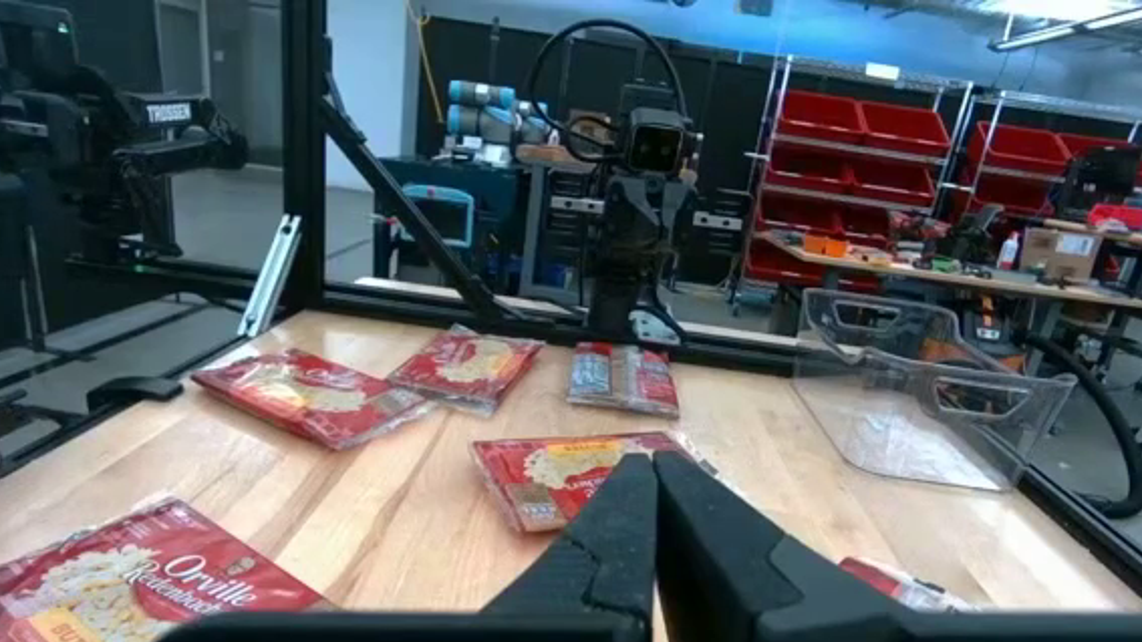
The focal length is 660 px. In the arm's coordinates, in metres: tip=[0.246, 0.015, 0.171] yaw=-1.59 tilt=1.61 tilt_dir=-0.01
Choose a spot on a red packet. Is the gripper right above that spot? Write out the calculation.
Red packet: at (63, 614)
Spot straight below the gripper: below the picture
Error right in the picture ≈ -0.215 m
Error up in the picture ≈ 0.130 m
Picture right, in the arm's axes = (cos(yaw), sin(yaw)) = (cos(-1.59), sin(-1.59)) = (-0.019, -1.000)
Picture up, in the arm's axes = (-sin(yaw), cos(yaw)) = (1.000, -0.019)
Move = error right * picture right + error up * picture up = -0.215 * (-0.019, -1.000) + 0.130 * (1.000, -0.019) = (0.134, 0.213) m
Target = tip + move = (0.246, 0.015) + (0.134, 0.213) = (0.380, 0.228) m
Distance to move = sqrt(0.134^2 + 0.213^2) = 0.252 m
Lined up (within 0.02 m)? 0.252 >= 0.02, so no
